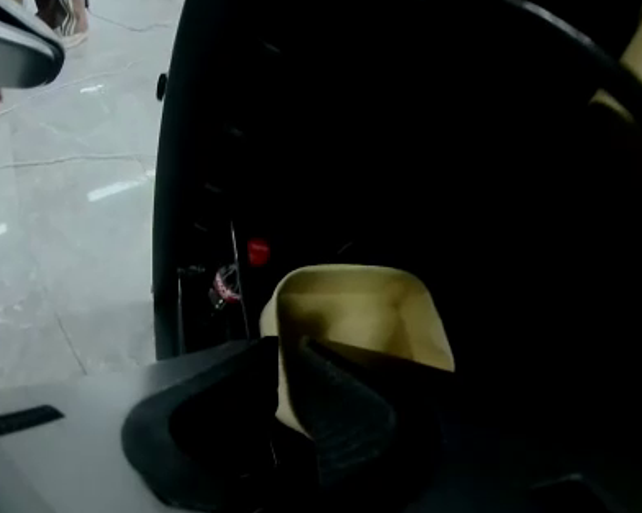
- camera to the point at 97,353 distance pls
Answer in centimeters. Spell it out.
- forty-one centimetres
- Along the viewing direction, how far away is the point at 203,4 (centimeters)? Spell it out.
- eight centimetres
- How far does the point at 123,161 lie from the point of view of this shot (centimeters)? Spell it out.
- sixty-three centimetres
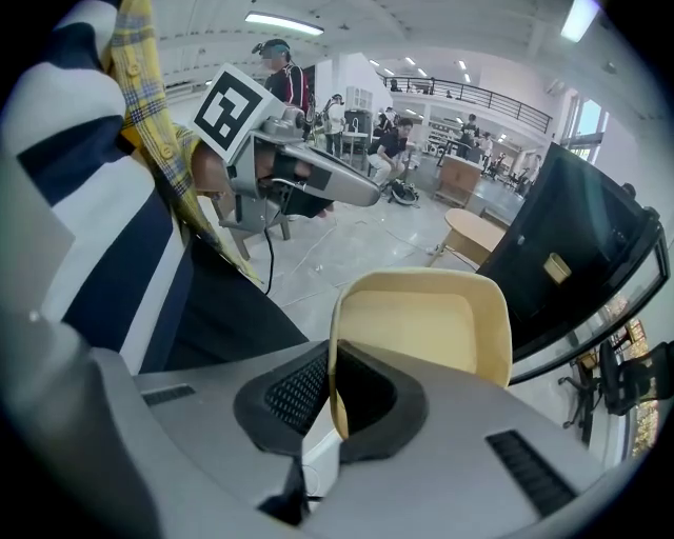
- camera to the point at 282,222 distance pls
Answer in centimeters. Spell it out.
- one hundred twenty-nine centimetres
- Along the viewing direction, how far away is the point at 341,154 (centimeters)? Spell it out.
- three hundred sixteen centimetres
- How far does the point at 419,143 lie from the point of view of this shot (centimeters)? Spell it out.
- two hundred fifty-two centimetres
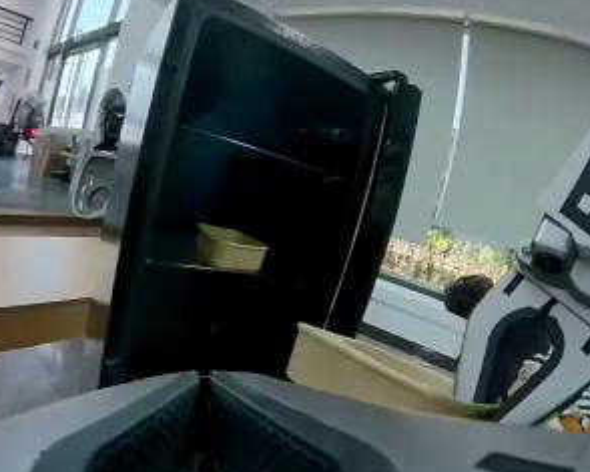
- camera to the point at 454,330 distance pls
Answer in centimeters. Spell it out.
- two hundred centimetres
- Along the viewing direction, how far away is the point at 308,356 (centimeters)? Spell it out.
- twenty-three centimetres
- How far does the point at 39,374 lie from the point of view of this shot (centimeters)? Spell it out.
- seventy-six centimetres
